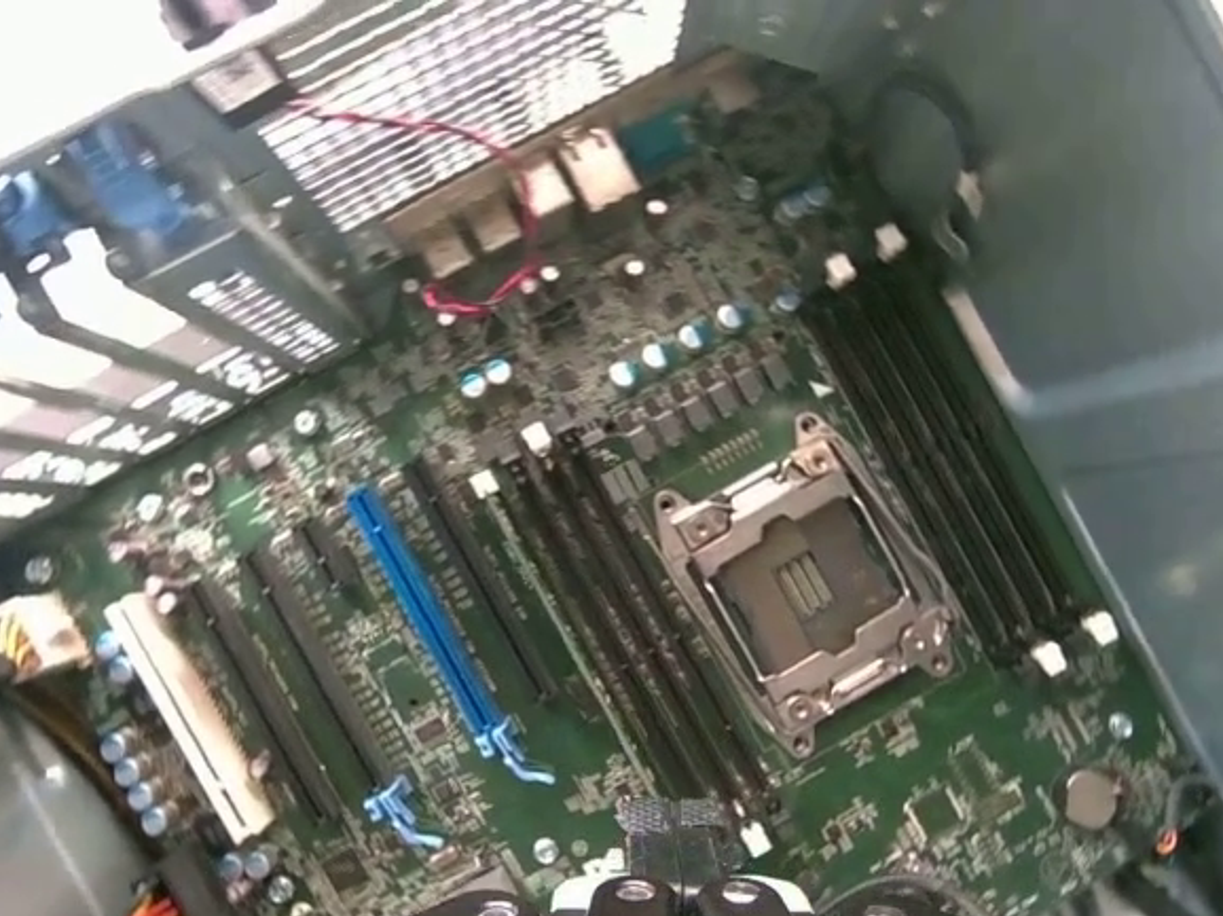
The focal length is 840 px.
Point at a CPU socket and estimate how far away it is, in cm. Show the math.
Position in the image: (822, 591)
Opposite edges: (749, 474), (873, 691)
Apparent size = sqrt((873 - 749)^2 + (691 - 474)^2) = 250 px
Real size: about 8.5 cm
Depth = focal length * real size / apparent size = 840 * 8.5 / 250 = 28.6 cm
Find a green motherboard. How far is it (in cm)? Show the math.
Position in the image: (445, 576)
Opposite edges: (264, 849), (1006, 424)
Apparent size = sqrt((1006 - 264)^2 + (849 - 424)^2) = 855 px
Real size: about 29.4 cm
Depth = focal length * real size / apparent size = 840 * 29.4 / 855 = 28.9 cm
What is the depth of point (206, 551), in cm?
27.8
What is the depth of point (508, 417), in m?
0.28
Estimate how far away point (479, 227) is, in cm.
26.9
